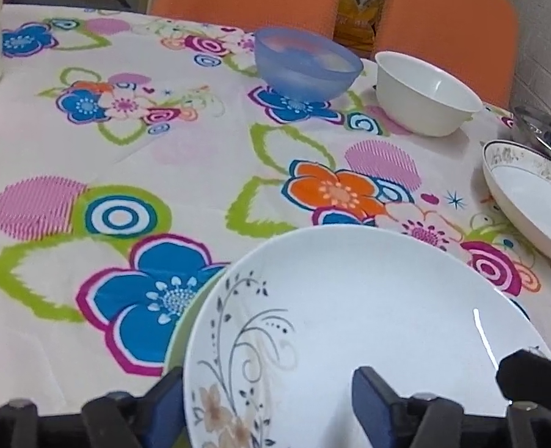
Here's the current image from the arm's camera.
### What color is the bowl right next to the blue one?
White

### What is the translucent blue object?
It is a bowl.

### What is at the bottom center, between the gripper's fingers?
A white plate with a floral pattern

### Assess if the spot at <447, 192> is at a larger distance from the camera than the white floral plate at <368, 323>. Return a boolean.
True

